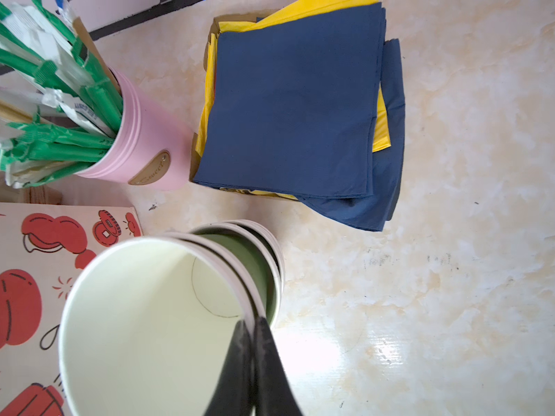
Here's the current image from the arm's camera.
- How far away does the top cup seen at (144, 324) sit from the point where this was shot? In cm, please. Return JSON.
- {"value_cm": 13.1}
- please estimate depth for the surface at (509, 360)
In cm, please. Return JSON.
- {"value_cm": 30.4}
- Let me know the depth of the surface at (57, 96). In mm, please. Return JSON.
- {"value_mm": 128}
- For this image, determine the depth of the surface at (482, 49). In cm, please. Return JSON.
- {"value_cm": 31.4}
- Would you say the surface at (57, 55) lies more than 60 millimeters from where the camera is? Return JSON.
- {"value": true}
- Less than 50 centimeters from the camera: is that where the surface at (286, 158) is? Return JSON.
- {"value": true}
